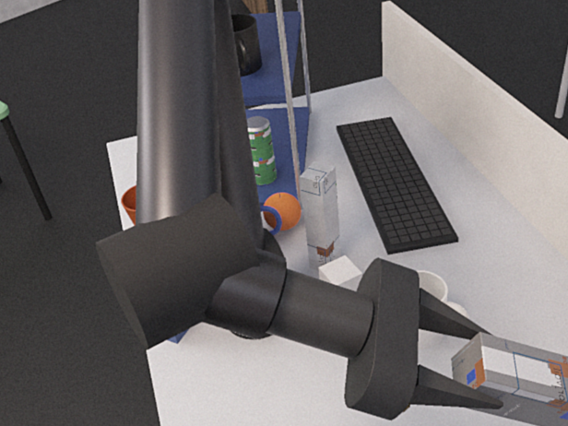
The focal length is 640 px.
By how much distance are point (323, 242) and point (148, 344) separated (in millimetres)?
652

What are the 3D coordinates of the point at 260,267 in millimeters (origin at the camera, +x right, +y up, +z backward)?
(-16, -38, -447)

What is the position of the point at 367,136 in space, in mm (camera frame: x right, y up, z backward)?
(183, 168, -1401)

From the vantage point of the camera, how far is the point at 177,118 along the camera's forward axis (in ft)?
1.57

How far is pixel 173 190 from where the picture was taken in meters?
0.45

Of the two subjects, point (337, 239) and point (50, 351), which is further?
point (50, 351)

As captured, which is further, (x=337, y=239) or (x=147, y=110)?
(x=337, y=239)

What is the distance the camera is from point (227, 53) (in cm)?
73.3

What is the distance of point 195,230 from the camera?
0.43 meters

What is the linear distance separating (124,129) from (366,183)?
1827 millimetres

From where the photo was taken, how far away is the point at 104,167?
262.8 cm

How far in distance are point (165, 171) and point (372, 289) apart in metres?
0.18

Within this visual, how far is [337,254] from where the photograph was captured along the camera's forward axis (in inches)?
43.69

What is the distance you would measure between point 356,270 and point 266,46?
0.50 meters

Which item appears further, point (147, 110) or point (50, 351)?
point (50, 351)

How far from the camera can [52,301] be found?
6.728 ft

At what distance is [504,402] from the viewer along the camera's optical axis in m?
0.48

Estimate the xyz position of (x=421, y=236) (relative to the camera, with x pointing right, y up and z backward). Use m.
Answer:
(0.245, -0.042, -1.130)

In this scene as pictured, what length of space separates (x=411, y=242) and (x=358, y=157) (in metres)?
0.28

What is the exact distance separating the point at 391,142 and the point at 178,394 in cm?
71.2

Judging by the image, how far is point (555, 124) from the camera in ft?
8.33

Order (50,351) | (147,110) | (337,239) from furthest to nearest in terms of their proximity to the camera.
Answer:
1. (50,351)
2. (337,239)
3. (147,110)

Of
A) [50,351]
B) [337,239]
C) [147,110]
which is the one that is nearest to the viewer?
[147,110]
